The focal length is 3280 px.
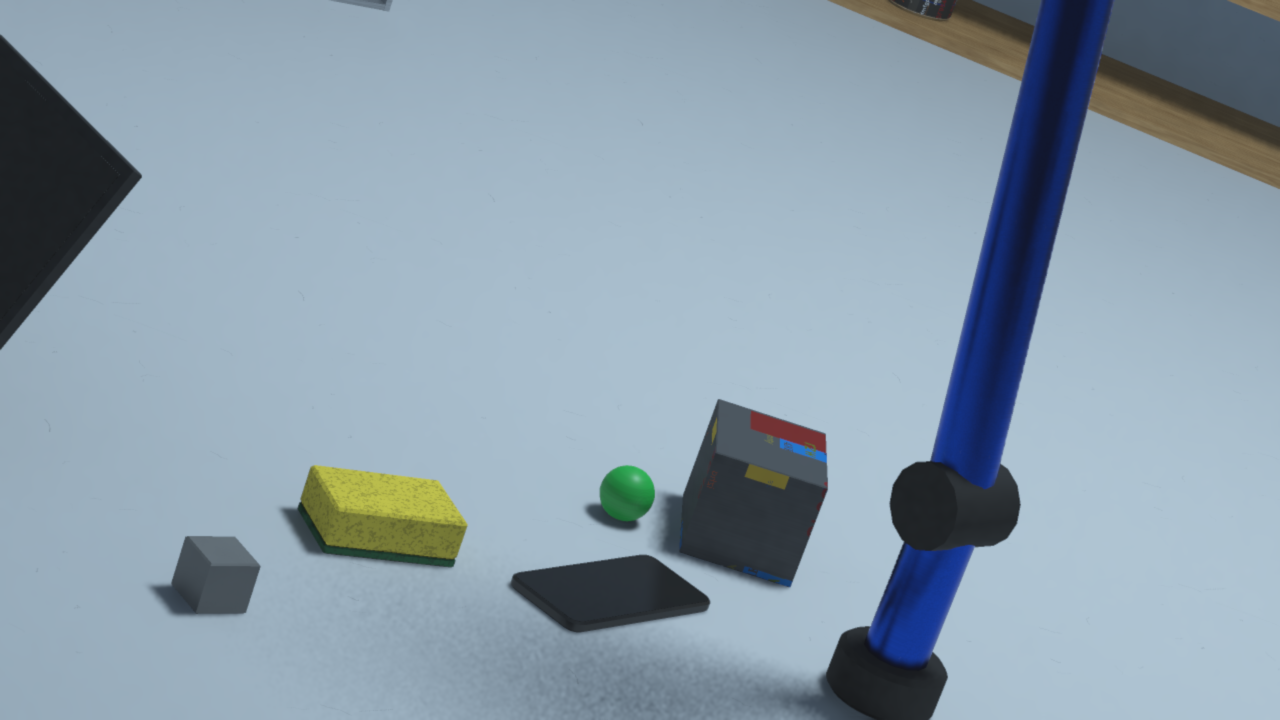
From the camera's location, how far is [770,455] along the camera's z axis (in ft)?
7.62

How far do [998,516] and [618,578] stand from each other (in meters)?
0.27

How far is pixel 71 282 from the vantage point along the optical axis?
2413 millimetres

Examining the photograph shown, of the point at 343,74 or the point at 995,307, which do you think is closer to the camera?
the point at 995,307

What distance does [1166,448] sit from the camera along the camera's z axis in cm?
287.1

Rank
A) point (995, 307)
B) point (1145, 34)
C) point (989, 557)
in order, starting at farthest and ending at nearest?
point (1145, 34) > point (989, 557) > point (995, 307)

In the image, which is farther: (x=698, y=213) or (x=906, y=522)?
(x=698, y=213)

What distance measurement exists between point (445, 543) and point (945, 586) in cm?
33.1

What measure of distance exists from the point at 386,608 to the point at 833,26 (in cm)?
190.8

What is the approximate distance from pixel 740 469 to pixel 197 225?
0.55 meters

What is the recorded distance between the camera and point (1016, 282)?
210.0cm

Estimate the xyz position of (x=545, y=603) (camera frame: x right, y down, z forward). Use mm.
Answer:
(-62, 160, 2159)

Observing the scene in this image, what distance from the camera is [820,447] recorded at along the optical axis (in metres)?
2.37

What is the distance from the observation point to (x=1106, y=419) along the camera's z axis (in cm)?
289.0

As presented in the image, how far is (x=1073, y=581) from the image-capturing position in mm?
2515

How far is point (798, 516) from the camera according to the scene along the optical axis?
7.575ft

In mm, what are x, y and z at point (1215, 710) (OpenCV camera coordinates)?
(417, 254, 2376)
